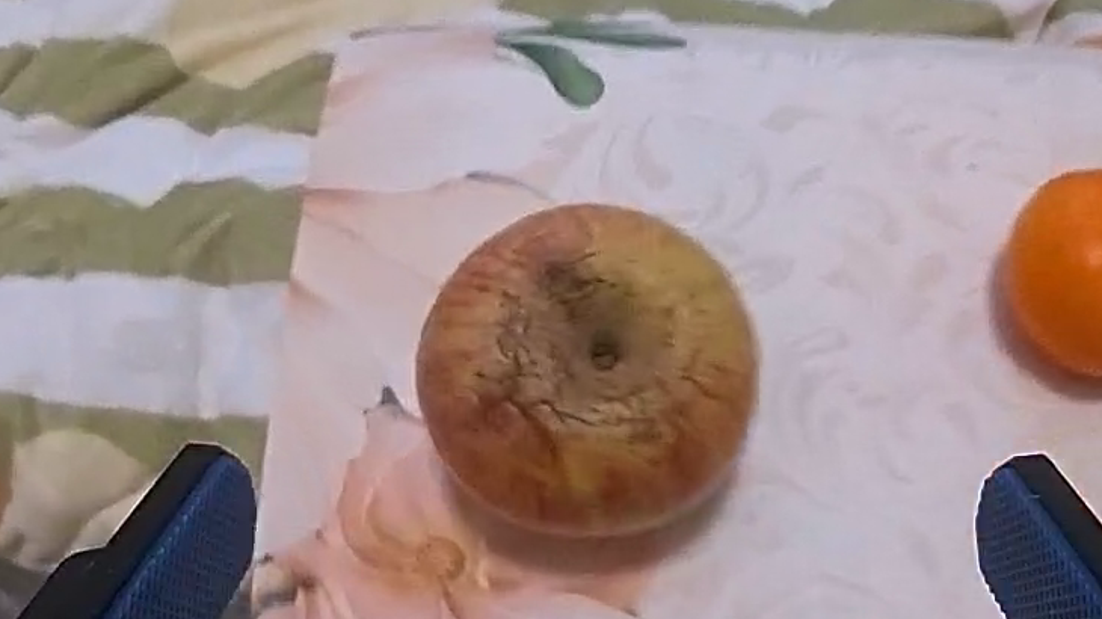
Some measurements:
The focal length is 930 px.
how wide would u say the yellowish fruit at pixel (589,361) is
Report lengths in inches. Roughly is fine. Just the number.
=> 3
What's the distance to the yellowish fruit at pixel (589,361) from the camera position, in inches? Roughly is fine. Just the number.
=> 7
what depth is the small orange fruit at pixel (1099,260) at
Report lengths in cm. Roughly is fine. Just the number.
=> 22
